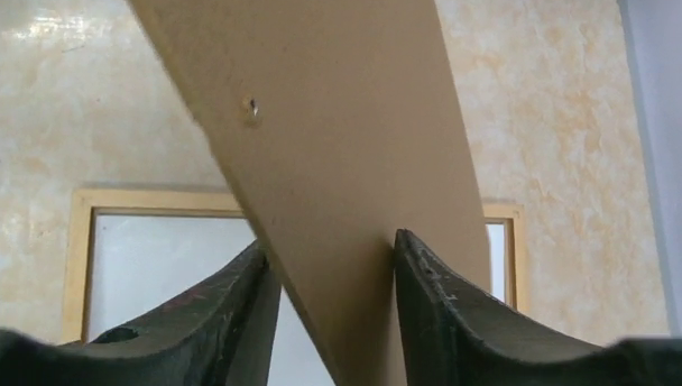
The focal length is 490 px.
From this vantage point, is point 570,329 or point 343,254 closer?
point 343,254

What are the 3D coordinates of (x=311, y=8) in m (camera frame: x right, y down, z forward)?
(-0.008, -0.047, 0.123)

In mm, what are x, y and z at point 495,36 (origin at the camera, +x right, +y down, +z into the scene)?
(180, -183, 555)

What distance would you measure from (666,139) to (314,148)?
653mm

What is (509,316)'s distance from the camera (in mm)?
82

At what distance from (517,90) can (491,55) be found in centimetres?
5.1

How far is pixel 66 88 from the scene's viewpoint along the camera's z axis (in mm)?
415

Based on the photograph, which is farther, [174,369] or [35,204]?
[35,204]

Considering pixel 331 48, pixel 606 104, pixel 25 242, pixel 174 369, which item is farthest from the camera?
pixel 606 104

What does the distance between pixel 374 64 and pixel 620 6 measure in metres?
0.624

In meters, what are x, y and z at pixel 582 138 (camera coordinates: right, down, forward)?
(0.294, -0.066, 0.579)

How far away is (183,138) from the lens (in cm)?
44.0

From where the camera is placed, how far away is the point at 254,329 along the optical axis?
0.261ft

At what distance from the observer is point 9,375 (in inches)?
1.31

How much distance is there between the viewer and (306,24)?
118 millimetres

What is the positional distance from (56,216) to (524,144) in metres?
0.477

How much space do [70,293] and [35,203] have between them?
0.080 meters

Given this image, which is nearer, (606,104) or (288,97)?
(288,97)

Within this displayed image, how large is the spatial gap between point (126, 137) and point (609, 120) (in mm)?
553

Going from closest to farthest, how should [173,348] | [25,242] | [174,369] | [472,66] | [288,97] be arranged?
1. [174,369]
2. [173,348]
3. [288,97]
4. [25,242]
5. [472,66]

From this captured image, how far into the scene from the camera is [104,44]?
42.7 centimetres

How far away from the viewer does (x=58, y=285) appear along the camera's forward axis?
1.312ft

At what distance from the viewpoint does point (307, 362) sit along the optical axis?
1.480 ft
